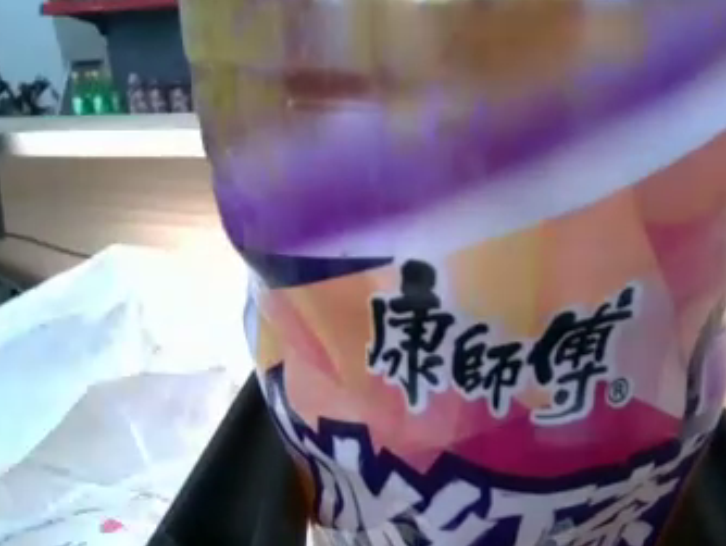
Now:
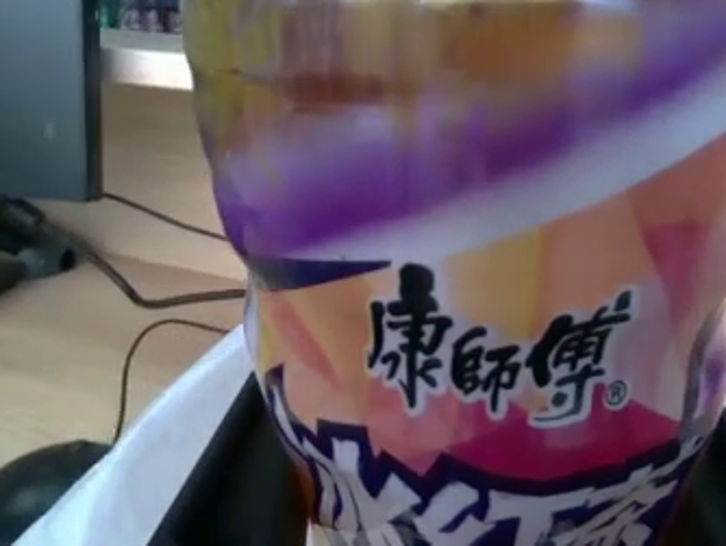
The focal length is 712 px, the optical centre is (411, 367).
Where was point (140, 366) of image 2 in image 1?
hidden
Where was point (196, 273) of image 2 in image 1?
hidden
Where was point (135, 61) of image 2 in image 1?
[19, 140]
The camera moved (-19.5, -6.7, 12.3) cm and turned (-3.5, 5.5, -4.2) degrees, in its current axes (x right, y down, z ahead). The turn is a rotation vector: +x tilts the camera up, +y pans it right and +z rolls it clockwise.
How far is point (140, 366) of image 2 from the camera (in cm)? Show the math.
Same point in image 1: hidden, so can't triangulate
Estimated depth ≈ 43.1 cm
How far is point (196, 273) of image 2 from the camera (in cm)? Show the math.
Same point in image 1: hidden, so can't triangulate
Estimated depth ≈ 54.0 cm
